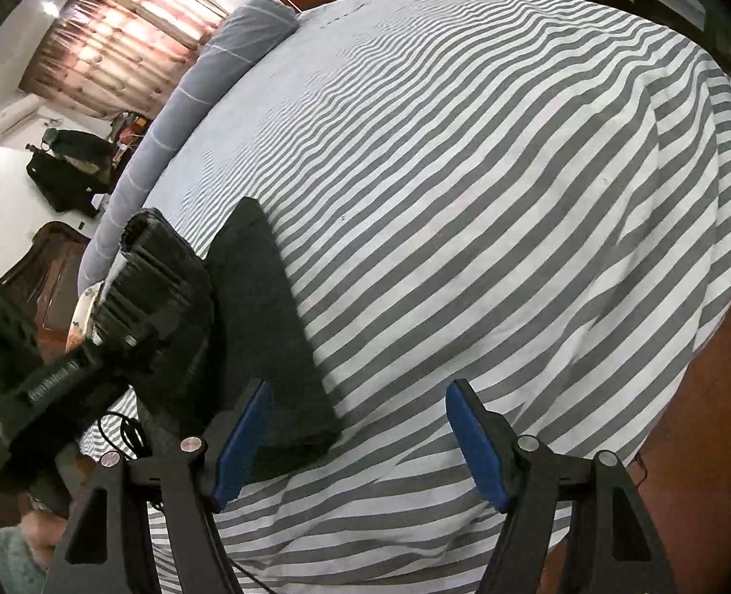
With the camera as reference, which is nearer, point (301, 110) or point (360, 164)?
point (360, 164)

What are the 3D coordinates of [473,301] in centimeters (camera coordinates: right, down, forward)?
(5.3, 0.2, 14.2)

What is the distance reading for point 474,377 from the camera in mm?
131

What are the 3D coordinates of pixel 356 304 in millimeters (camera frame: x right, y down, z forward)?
(-5, 4, 174)

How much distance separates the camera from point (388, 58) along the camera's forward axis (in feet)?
0.87

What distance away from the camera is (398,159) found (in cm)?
19.6

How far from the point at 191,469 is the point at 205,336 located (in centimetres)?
15.6

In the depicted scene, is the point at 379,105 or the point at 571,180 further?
the point at 379,105

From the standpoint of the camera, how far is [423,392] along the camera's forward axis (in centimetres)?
14.6

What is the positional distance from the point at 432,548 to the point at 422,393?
0.08m

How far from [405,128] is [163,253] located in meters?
0.20

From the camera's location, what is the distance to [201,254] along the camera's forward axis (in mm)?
321

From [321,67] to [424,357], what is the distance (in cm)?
45.1

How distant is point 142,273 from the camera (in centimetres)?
15.9

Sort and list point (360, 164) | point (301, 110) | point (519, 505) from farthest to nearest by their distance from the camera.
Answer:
1. point (301, 110)
2. point (360, 164)
3. point (519, 505)

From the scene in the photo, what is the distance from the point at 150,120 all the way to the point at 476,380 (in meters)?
3.79

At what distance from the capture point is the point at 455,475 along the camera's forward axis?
113 mm

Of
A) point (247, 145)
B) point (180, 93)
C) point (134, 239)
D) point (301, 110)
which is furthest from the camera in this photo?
point (180, 93)

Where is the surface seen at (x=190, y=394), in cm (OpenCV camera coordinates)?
(-12.9, 7.1, 18.8)

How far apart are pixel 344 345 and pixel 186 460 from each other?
0.382ft

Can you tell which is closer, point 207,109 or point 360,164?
point 360,164

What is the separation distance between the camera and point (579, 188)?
4.89 inches

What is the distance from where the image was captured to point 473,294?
0.14m
